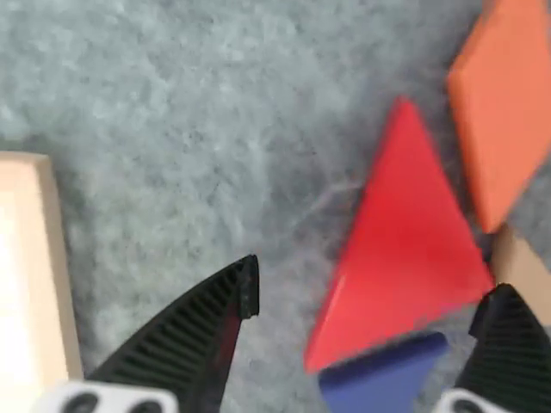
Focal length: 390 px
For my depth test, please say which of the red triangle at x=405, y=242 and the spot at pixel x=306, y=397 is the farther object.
The spot at pixel x=306, y=397
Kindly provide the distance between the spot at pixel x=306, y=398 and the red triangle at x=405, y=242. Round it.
3 inches
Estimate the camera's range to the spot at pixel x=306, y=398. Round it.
6 inches
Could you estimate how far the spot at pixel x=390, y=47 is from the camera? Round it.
4 inches
